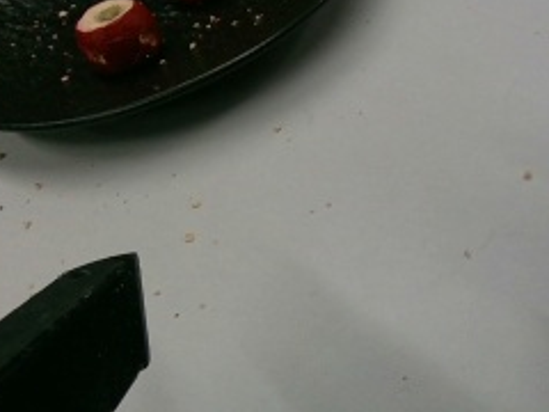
(1) 50 mm — is the spot at (243, 365) closer than that to the camera?
Solution: no
(2) How far away does the spot at (3, 273) sit from the point where this was shot (millimetres)?
Solution: About 175 mm.
(3) I'd like the distance from the camera to the spot at (341, 56). Report lengths in millimetres.
Solution: The spot at (341, 56) sits about 195 mm away.
(4) How far does the camera sit from the spot at (117, 26) (millimetres)?
Solution: Looks like 198 mm.
(5) i need the depth for the spot at (179, 346)
Report lengths in millimetres.
Solution: The spot at (179, 346) sits about 136 mm away.
(6) how far is the spot at (3, 273) from the spot at (117, 26) in real life
Report lengths in millimetres.
Solution: Best guess: 97 mm.
(7) At what distance from the camera does the spot at (376, 46) appear (millimetres)?
Solution: I'd estimate 192 mm.
(8) Estimate depth: the spot at (72, 252). Report lengths in millimetres.
Solution: It's about 172 mm away.
